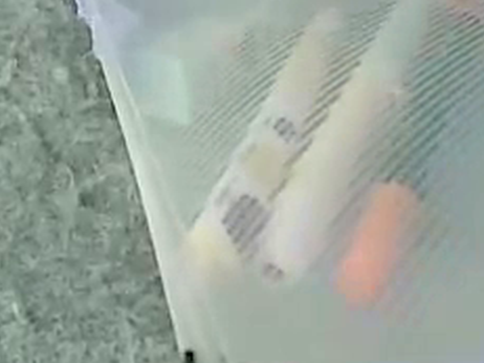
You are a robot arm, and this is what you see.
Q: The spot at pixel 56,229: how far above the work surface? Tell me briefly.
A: Its height is 0.0 cm.
